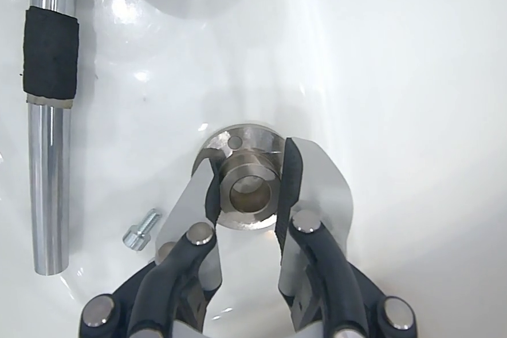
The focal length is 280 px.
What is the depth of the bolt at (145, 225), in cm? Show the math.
Physical size ≈ 2.4 cm
Opposite edges: (129, 247), (156, 211)
Size in pixels = sqrt((156 - 129)^2 + (247 - 211)^2) = 45 px
Distance from the camera = focal length * physical size / size in pixels = 280 * 2.4 / 45 = 14.9 cm
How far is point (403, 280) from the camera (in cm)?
18.0
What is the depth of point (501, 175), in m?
0.167
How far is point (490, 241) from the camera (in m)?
0.180
